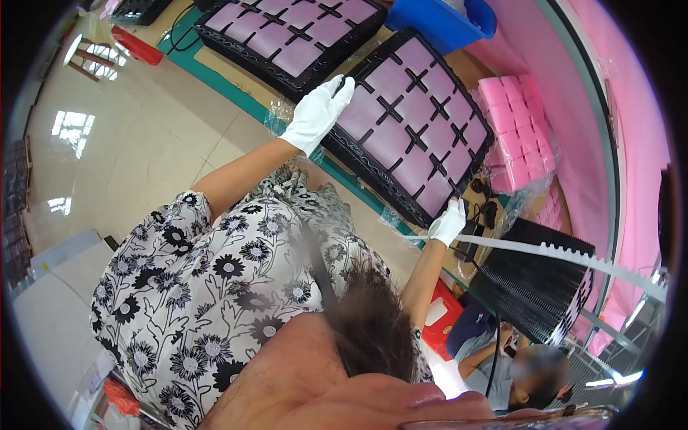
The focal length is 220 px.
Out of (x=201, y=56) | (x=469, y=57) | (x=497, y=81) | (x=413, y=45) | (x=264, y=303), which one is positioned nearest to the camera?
(x=264, y=303)

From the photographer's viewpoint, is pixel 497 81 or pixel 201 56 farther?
pixel 497 81

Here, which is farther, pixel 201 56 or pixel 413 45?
pixel 201 56

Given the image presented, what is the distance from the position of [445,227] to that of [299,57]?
0.470 meters

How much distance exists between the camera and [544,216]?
782mm

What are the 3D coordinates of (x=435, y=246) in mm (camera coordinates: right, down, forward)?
(188, 57, 413)

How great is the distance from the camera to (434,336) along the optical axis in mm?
1176

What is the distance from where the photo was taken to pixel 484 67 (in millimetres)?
564

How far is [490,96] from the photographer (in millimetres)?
449

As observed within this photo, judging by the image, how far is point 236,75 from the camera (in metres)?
0.443

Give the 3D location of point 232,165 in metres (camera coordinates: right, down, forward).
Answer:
(-0.164, -0.080, 0.293)

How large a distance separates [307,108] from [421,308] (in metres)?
0.413

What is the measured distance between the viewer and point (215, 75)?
42.8 centimetres

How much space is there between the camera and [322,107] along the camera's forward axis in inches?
11.96

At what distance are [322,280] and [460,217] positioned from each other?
34.1 cm

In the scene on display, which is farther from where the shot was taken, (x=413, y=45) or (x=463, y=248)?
(x=463, y=248)

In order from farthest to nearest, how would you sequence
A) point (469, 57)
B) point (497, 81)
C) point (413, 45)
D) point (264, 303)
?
point (469, 57), point (497, 81), point (413, 45), point (264, 303)

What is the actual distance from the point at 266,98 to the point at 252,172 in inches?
11.41

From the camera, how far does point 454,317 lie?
1.204 m

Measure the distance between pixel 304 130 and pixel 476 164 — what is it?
1.449 feet

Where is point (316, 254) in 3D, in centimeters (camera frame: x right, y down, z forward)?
(-2.7, 3.9, 23.8)

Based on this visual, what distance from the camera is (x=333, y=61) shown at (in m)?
0.389

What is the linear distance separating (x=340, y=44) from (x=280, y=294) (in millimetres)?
501
